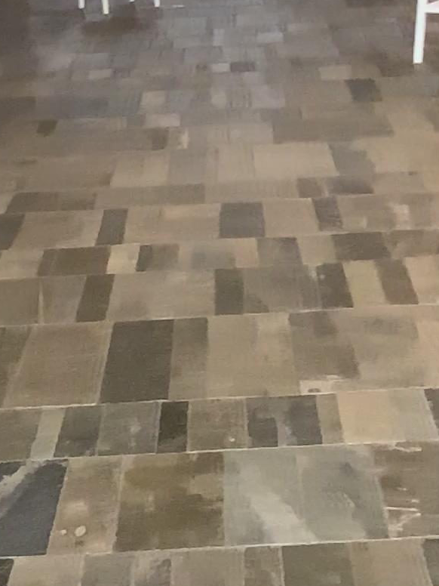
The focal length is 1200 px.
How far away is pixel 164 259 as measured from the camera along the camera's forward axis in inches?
171

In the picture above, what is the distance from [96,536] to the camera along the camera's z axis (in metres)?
2.65

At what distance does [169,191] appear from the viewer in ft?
16.7

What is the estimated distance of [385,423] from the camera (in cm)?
309

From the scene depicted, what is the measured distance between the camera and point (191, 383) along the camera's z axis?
133 inches

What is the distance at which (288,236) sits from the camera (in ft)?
14.7

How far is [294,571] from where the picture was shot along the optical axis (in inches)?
97.8
